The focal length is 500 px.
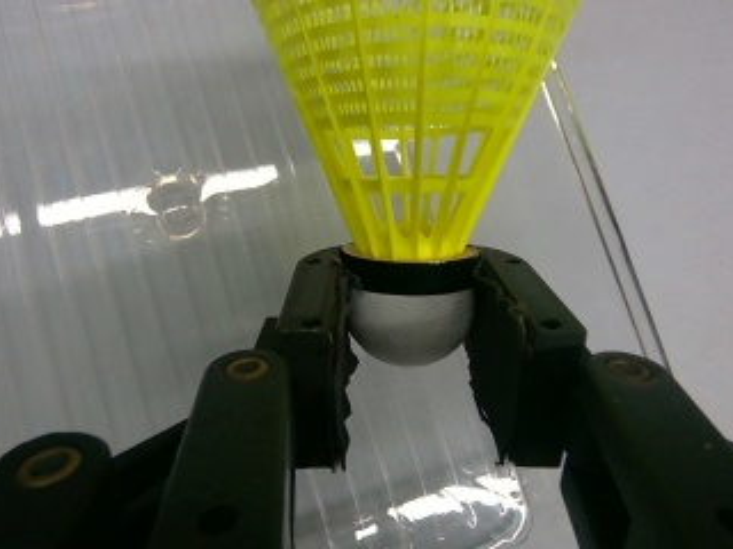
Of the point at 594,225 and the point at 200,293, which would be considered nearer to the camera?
the point at 200,293

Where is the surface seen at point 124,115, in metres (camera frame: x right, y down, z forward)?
(-0.075, -0.049, 0.152)

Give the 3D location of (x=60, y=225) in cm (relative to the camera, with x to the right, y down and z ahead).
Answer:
(-9.0, -1.5, 14.5)

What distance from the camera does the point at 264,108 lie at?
0.16m

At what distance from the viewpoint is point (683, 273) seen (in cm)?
18.0

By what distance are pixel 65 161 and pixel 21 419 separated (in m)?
0.08

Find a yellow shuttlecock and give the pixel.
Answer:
(415, 115)

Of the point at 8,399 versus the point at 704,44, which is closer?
the point at 8,399

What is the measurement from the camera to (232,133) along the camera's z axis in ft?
0.52

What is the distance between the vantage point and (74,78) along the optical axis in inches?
5.95

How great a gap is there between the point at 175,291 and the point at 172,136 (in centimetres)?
4.9

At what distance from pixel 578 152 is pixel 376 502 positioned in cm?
13.8

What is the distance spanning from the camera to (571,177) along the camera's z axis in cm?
17.7

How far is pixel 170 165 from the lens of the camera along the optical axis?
152 mm

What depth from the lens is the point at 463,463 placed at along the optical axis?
15.6cm

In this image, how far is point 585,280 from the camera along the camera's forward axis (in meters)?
0.17

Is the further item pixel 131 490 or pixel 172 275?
pixel 172 275
